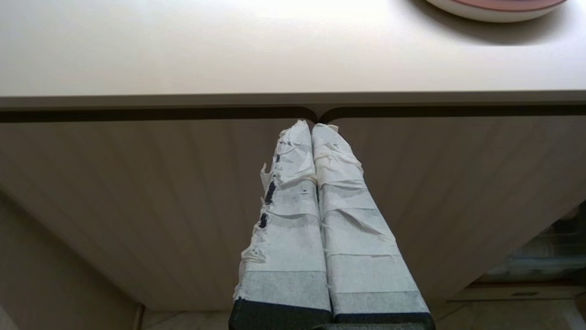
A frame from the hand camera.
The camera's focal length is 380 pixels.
pixel (560,0) camera range: 405 mm
3D distance between pixel (78,327) and pixel (399,145): 740 mm
closer: pixel (78,327) or pixel (55,102): Pixel (55,102)
greater camera distance (pixel (410,230), pixel (399,145)): Pixel (410,230)
depth to pixel (210,62): 388 mm
pixel (451,219) camera depth: 619 mm
